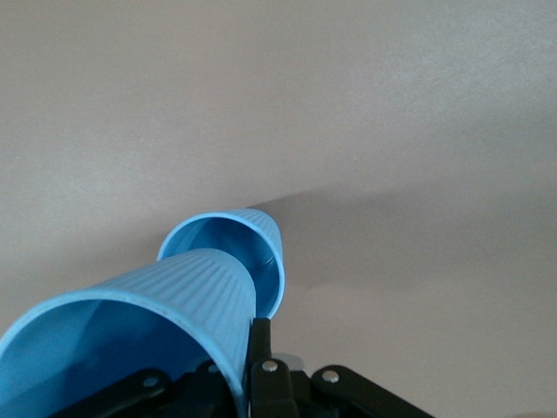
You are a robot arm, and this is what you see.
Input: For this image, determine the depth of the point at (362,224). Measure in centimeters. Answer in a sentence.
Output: The image puts the point at (362,224) at a depth of 32.1 cm.
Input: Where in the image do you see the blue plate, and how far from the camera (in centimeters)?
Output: I can't spot any blue plate.
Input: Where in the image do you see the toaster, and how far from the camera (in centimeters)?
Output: I don't see any toaster in this image.
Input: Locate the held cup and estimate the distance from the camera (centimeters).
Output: (140,335), 17.9 cm
